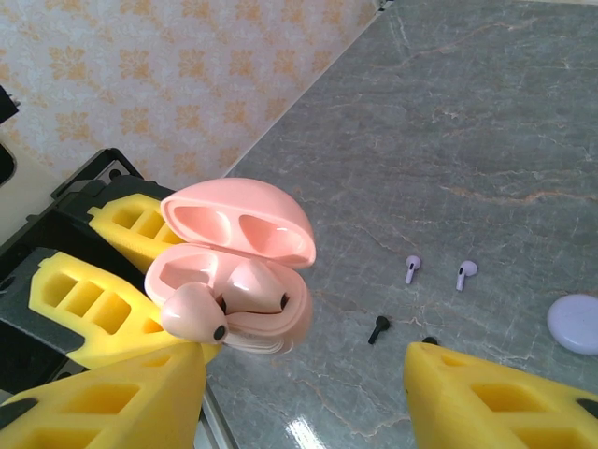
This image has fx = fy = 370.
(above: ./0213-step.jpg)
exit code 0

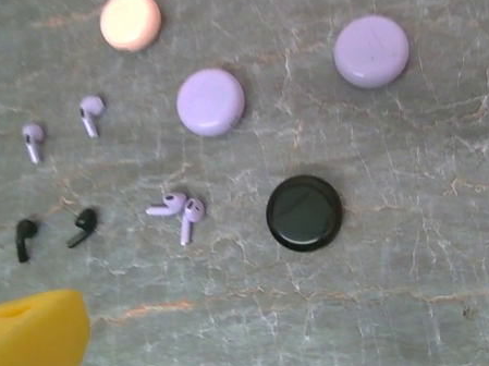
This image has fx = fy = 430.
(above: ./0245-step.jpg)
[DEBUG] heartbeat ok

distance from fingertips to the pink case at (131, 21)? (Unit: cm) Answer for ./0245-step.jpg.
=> 30.1 cm
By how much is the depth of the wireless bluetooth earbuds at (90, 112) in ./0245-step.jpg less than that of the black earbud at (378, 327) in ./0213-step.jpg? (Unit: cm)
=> 6.0 cm
